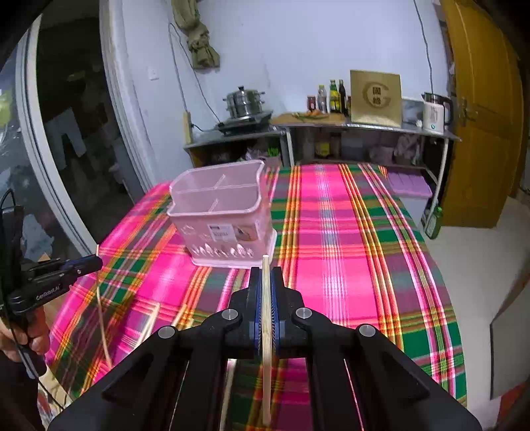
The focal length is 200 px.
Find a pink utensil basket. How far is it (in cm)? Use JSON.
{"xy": [218, 228], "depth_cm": 28.5}
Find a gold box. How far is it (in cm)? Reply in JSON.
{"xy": [376, 92], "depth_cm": 78.8}
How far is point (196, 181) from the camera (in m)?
0.35
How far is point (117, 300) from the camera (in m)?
0.30
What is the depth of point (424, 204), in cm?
104.5
